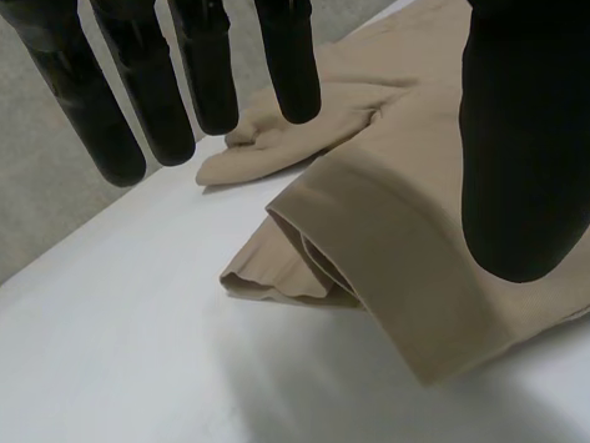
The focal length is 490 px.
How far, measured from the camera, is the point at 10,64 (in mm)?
641

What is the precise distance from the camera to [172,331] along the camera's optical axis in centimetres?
31.3

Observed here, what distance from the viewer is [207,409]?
0.234 metres

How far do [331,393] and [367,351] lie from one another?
0.079 ft

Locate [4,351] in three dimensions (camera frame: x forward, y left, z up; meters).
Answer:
(0.461, 0.281, -0.126)

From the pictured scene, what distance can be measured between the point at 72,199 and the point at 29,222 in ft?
0.234

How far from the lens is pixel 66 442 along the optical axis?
10.87 inches

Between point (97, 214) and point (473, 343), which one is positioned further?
point (97, 214)

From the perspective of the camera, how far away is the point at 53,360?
37.9 centimetres

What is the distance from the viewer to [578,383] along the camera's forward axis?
15.1cm

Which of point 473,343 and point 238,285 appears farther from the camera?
point 238,285

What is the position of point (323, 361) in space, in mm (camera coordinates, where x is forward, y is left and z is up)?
(218, -13, -63)

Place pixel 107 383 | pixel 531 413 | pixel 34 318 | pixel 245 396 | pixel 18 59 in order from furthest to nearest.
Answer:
pixel 18 59 > pixel 34 318 > pixel 107 383 > pixel 245 396 > pixel 531 413

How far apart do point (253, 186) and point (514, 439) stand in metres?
0.334

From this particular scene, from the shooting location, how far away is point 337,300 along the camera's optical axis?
0.248 m

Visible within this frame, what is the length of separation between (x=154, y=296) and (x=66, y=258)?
30.2 centimetres

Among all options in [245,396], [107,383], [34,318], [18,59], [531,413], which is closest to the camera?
[531,413]

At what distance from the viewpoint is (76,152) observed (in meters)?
0.699

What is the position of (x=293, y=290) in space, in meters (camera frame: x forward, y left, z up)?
(0.269, 0.001, -0.038)

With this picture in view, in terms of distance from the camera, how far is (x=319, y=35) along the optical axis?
0.767 m

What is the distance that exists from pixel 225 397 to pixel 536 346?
14.1 cm

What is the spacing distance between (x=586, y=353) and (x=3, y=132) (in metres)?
0.725
